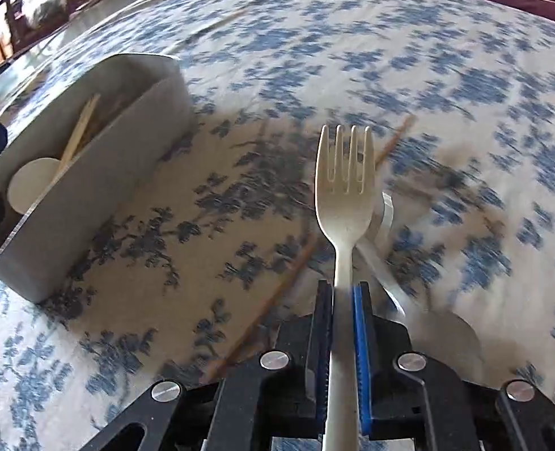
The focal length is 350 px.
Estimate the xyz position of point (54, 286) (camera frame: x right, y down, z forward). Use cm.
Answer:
(-15.3, 4.2, 19.9)

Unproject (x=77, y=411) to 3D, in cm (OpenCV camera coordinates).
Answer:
(-11.7, 10.3, 15.3)

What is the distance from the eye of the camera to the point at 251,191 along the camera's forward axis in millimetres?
219

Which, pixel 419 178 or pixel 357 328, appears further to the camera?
pixel 419 178

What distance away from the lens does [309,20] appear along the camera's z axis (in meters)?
0.37

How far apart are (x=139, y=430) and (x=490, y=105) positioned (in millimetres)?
299

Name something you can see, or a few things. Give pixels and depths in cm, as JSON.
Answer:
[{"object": "cream plastic fork", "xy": [344, 187], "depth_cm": 14.7}]

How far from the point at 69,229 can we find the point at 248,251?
0.398ft

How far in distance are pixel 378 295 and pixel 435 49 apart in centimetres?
27.1

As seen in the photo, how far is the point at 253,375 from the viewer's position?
76mm

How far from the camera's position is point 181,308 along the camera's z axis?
7.10 inches

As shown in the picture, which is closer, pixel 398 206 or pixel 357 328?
pixel 357 328

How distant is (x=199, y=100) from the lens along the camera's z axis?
0.29 metres

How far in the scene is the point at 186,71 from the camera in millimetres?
337

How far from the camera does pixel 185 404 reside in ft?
0.23

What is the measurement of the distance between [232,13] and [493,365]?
495 mm

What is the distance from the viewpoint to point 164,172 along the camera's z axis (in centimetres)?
24.6

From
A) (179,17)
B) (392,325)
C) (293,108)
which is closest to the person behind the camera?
(392,325)
